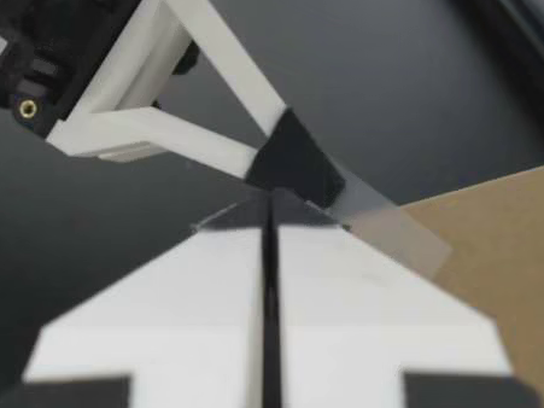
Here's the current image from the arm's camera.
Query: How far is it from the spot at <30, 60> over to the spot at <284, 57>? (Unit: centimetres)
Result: 25.6 cm
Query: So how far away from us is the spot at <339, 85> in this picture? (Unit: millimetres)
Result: 443 mm
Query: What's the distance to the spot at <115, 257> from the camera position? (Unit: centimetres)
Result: 36.7 cm
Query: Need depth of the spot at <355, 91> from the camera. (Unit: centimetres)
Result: 44.2 cm
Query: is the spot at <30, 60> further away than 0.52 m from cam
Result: no
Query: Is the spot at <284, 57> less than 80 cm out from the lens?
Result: yes
